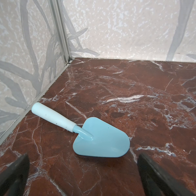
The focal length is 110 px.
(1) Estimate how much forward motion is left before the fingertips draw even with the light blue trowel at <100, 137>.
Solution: 8.1 cm
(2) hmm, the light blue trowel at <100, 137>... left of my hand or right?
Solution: right
